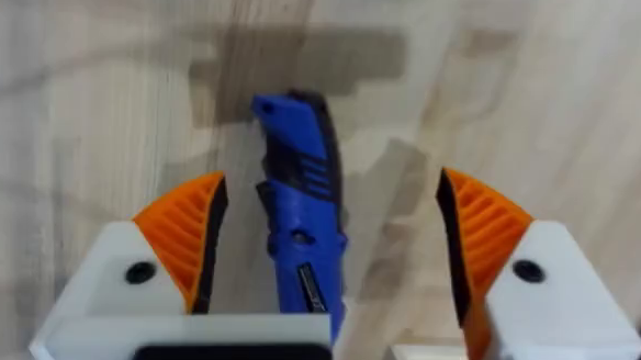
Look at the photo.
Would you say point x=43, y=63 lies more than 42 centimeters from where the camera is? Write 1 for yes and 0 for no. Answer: 0
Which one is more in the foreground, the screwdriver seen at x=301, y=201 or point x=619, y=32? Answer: The screwdriver seen at x=301, y=201.
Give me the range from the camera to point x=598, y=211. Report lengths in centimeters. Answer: 39.3 centimeters.
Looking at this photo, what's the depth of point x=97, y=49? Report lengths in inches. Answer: 9.7 inches.
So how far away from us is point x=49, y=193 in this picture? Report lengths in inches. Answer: 10.8 inches.
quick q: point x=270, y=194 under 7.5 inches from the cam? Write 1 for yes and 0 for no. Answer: 0
